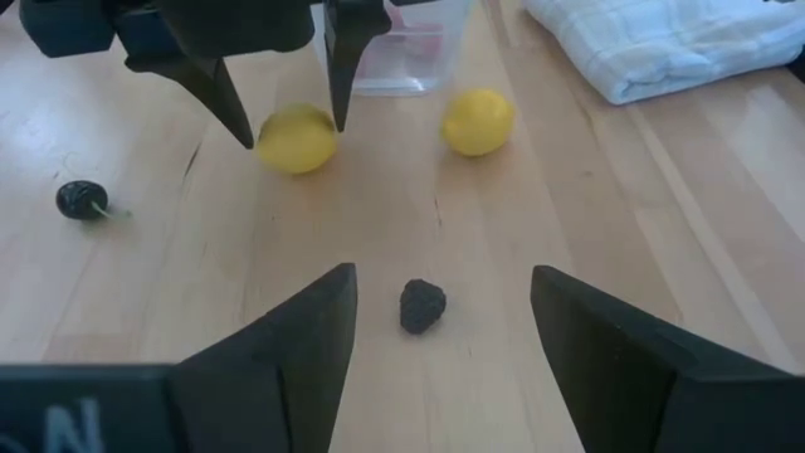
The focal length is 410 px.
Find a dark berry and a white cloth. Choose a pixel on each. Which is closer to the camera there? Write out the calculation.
Dark berry: pixel (423, 300), depth ≈ 20.8 cm
White cloth: pixel (649, 48), depth ≈ 29.8 cm
Depths: 20.8 < 29.8
Closer to the camera: dark berry
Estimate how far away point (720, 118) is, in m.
0.31
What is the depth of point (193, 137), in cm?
29.5
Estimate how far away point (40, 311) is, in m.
0.22
